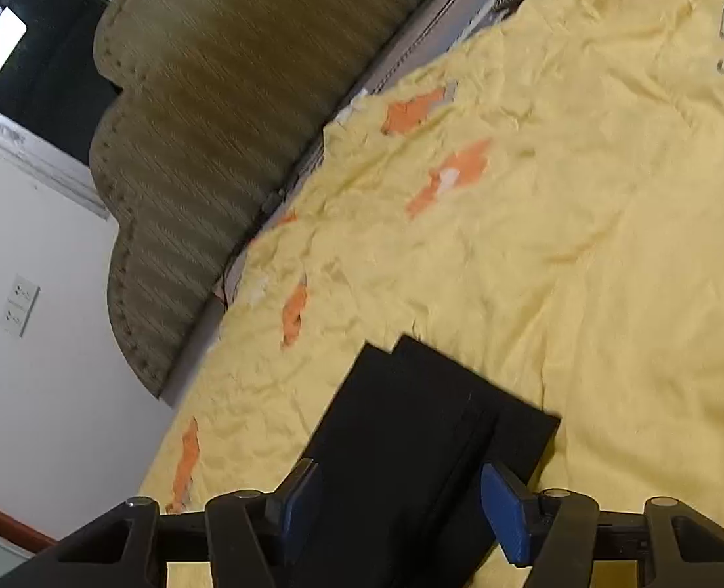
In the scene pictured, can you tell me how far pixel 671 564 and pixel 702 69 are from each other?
0.21m

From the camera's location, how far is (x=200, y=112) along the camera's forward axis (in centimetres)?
120.8

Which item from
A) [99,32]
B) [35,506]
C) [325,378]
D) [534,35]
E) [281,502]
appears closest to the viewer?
[281,502]

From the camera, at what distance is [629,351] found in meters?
0.12

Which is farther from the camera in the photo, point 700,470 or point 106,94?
point 106,94

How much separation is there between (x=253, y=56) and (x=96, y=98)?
1.605ft

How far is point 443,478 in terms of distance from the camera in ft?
0.47

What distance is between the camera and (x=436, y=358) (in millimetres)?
186

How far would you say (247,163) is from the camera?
50.33 inches

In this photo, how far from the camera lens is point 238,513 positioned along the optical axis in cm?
8.0

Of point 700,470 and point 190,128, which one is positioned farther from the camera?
point 190,128

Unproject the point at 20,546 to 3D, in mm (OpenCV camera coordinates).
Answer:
(-1245, 822, 1230)

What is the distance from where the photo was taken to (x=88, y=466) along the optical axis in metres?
1.33

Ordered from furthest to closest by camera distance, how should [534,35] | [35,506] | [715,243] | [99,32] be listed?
[35,506] > [99,32] > [534,35] > [715,243]

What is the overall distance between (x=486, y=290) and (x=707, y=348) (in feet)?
0.36

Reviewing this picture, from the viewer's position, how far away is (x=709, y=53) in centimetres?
16.0

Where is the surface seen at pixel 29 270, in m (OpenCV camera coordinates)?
(-0.985, -0.104, 1.198)

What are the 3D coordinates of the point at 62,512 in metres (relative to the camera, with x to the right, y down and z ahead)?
(-1.065, 0.705, 1.327)

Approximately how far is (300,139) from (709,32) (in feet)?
4.02

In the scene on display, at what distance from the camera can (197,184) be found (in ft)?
4.10

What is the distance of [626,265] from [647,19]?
0.622 feet

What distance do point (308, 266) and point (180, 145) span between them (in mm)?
929

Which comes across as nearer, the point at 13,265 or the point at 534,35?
the point at 534,35
